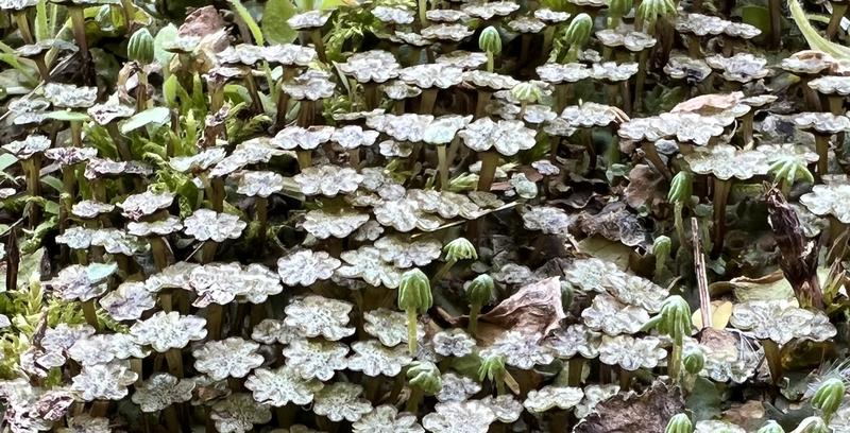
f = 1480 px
Edge to edge, the brown stalk seen at (x=795, y=252) spans 0.5 centimeters.
The camera is separated from the plant stem seen at (x=719, y=212) by 19.2 centimeters.
To fit around the thin dry stick, the fingers should spread 0.1 centimeters.
The range from the camera to the curled dead leaf seen at (x=530, y=309) is 17.9 centimeters.
The actual distance between the curled dead leaf seen at (x=530, y=309) and the thin dry stick seen at (x=700, y=275) is close to 2.4 centimeters.
